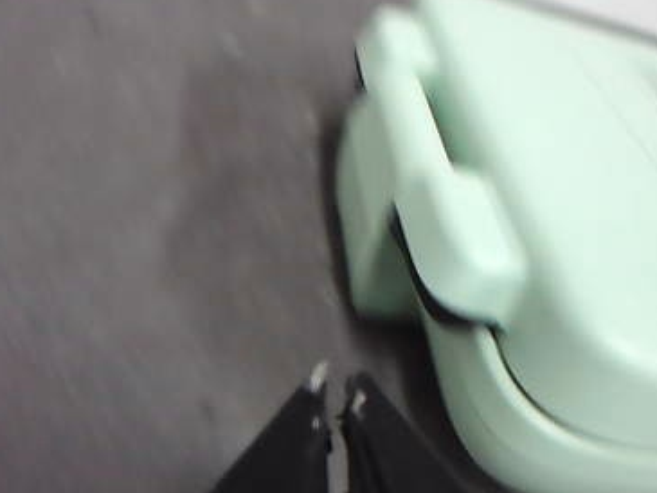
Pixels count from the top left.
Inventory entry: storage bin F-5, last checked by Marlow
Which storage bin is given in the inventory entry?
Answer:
F-5
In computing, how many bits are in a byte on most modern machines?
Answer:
Eight bits
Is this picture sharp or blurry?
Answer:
Blurry
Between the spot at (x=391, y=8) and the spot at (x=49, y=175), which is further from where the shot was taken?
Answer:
spot at (x=391, y=8)
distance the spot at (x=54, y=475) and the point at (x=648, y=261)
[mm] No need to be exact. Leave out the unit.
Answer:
180
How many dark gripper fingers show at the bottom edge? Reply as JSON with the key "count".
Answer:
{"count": 2}
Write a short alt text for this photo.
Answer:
A pale green object with rounded edges and a clasp-like part sits on a dark surface, near the tips of a gripper.
